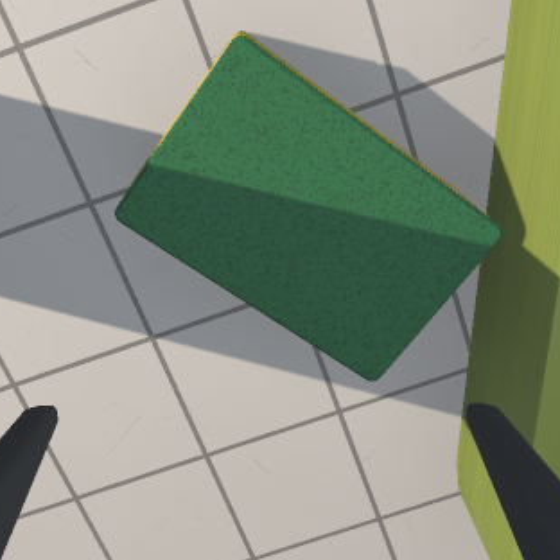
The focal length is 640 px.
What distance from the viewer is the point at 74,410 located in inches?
9.49

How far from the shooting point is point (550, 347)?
179mm

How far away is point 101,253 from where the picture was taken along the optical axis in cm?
21.7

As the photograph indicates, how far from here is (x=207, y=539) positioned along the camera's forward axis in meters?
0.268

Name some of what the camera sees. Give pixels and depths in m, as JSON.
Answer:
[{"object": "sponge", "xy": [306, 210], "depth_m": 0.174}]

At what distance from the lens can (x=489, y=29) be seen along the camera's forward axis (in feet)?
0.636

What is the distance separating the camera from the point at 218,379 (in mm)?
239

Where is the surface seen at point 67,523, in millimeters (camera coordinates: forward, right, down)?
(261, -83, 93)

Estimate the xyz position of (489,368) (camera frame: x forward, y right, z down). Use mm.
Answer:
(222, 71, 29)

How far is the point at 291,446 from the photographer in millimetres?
253

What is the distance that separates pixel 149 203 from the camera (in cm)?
17.0
